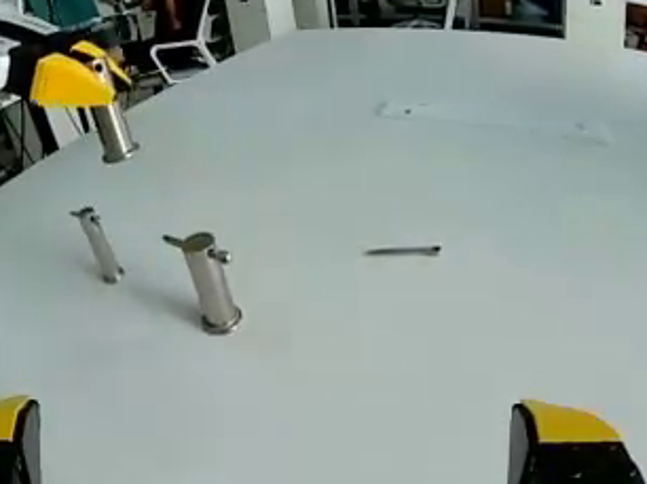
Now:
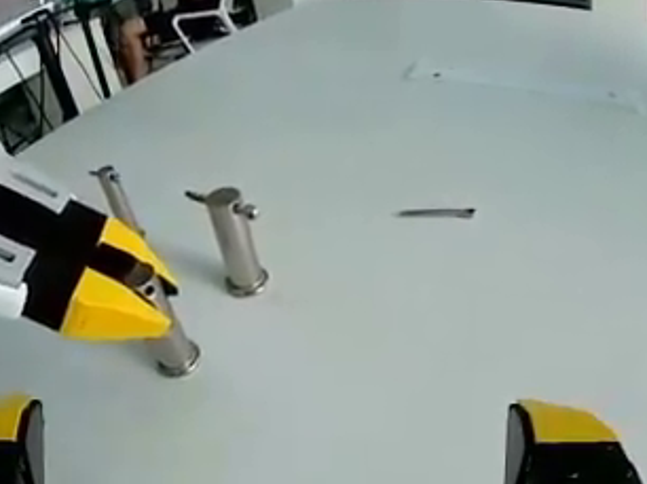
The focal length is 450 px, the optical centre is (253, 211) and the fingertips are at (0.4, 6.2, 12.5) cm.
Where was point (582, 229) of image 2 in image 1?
[548, 261]
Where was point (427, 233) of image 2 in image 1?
[396, 271]
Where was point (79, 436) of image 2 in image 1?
[67, 462]
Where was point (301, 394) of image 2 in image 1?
[276, 424]
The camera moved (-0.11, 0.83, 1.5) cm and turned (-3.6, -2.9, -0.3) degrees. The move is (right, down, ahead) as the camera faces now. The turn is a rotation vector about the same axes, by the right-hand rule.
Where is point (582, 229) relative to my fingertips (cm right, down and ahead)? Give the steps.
Match in image 1: (548, 261)
Lens distortion: too large to triangulate
Depth ≈ 24.1 cm
Right of the camera ≈ 21.9 cm
Down from the camera ≈ 1.2 cm
Offset = (right, down, depth) - fingertips = (21.9, 1.2, 24.1) - (0.4, 6.2, 12.5) = (21.5, -5.0, 11.6) cm
Would the fingertips close on that exact spot? no
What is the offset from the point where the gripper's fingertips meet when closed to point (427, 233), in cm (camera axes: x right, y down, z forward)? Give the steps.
Match in image 1: (396, 271)
Lens distortion: too large to triangulate
Depth ≈ 27.5 cm
Right of the camera ≈ 11.2 cm
Down from the camera ≈ 1.4 cm
Offset = (right, down, depth) - fingertips = (11.2, 1.4, 27.5) - (0.4, 6.2, 12.5) = (10.8, -4.8, 15.0) cm
Would the fingertips close on that exact spot? no
